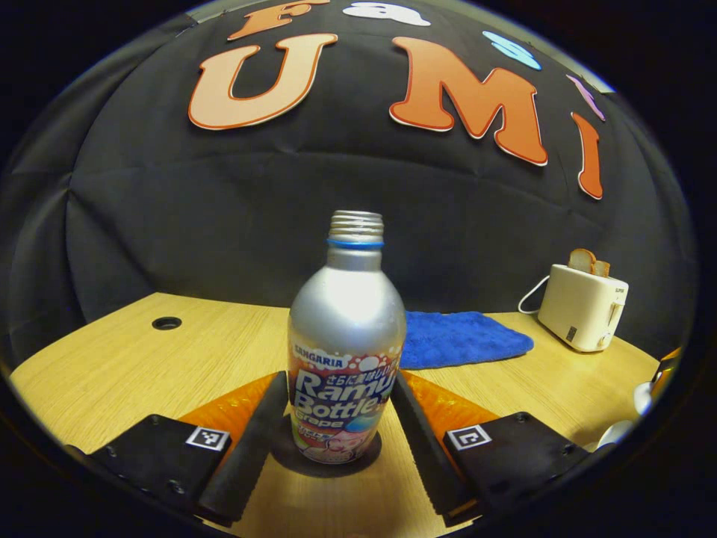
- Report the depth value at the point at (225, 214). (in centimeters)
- 37.0 centimeters.
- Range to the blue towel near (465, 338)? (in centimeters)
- 34.3 centimeters.
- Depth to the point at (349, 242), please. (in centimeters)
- 10.2 centimeters.
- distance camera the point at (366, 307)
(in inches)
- 3.9 inches.
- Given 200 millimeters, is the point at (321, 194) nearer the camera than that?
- No.
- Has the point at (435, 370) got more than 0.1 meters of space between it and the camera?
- Yes.
